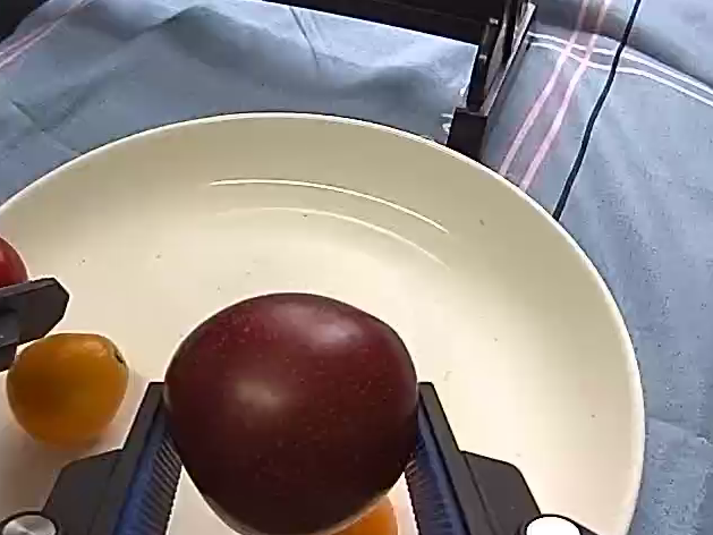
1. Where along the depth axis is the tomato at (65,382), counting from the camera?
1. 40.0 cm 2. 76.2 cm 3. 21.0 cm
3.
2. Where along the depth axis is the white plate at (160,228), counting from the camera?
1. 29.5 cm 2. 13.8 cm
1.
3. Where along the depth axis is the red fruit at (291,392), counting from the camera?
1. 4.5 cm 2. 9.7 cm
2.
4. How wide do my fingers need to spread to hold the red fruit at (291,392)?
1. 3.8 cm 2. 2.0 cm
1.
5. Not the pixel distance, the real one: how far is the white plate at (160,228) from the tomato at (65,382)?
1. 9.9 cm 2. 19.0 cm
1.
